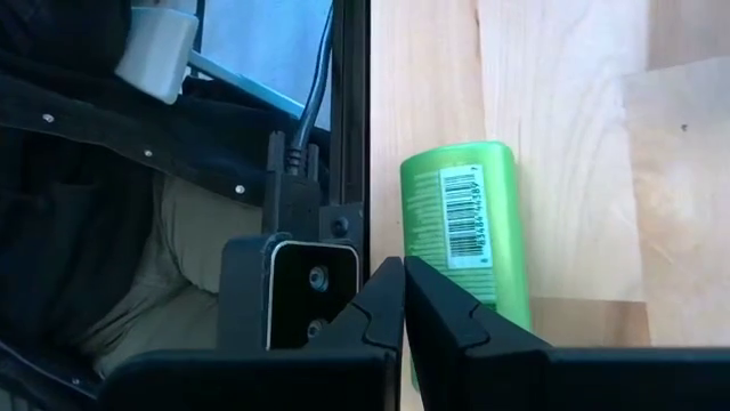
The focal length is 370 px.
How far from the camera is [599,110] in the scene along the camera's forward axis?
11.9cm

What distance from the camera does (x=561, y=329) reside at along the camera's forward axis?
0.380 feet

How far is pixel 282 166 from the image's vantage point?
14.1 centimetres

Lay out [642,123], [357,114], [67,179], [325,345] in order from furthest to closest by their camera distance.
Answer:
[67,179] > [357,114] > [642,123] > [325,345]

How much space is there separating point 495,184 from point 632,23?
7.0cm

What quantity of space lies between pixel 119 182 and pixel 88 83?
4.69 inches

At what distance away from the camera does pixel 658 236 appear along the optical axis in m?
0.106

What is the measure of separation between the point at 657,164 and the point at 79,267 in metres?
0.578

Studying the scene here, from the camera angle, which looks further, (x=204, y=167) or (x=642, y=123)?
(x=204, y=167)

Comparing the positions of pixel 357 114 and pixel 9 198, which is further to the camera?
pixel 9 198

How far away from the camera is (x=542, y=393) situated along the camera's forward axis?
0.036 m

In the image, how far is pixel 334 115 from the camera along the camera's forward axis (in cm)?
17.3

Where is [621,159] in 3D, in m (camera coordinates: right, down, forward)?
(0.077, -0.014, 0.114)

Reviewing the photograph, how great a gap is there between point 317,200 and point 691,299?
125 mm

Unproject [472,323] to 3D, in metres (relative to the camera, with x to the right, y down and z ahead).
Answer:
(0.018, 0.021, 0.065)

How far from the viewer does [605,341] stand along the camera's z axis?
10.9cm

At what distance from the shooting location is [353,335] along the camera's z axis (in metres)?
0.061

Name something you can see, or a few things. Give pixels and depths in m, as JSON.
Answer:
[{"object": "green bottle", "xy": [467, 223], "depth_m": 0.110}]
